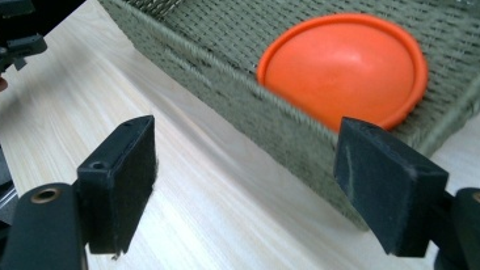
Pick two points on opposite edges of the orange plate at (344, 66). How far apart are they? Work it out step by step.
True span: about 14.4 cm
Edges: (288, 29), (413, 107)
Apparent span = sqrt((413 - 288)^2 + (107 - 29)^2) = 147 px
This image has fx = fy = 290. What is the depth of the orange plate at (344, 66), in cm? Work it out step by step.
Distance from the camera = focal length * true span / apparent span = 290 * 14.4 / 147 = 28.4 cm
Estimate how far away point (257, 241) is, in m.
0.242
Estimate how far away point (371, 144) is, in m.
0.081
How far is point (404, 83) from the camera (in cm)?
25.2
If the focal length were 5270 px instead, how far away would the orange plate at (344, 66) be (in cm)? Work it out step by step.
Distance from the camera = focal length * true span / apparent span = 5270 * 14.4 / 147 = 516.2 cm
